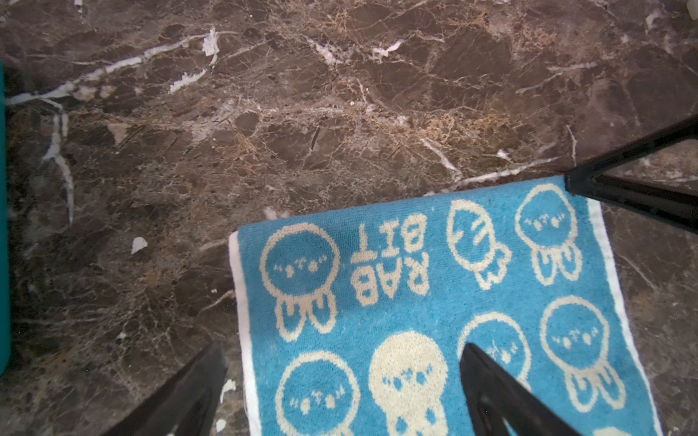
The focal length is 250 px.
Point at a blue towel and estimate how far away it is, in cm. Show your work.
Pixel: (369, 289)
Edges: (241, 345), (623, 304)
Span in the image = √((623 − 241)² + (345 − 304)²) = 384 px
Actual span ≈ 26.5 cm
Depth = focal length × actual span ÷ span in the image = 250 × 26.5 ÷ 384 = 17.3 cm
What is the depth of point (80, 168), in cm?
16.1
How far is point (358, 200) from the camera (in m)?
0.174
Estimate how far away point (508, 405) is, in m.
0.068
